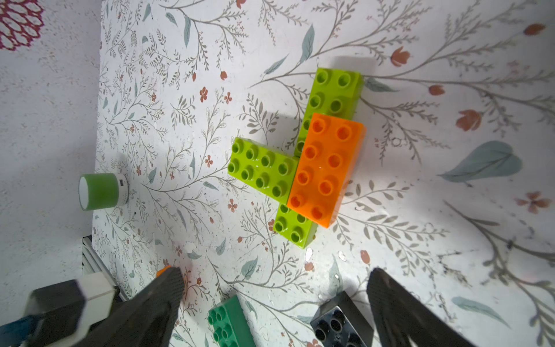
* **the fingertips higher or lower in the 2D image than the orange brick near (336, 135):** Lower
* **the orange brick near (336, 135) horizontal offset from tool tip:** 4 centimeters to the right
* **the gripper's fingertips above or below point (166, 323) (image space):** Above
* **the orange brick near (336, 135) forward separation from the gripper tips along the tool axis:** 5 centimeters
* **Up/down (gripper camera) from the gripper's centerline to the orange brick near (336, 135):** Up
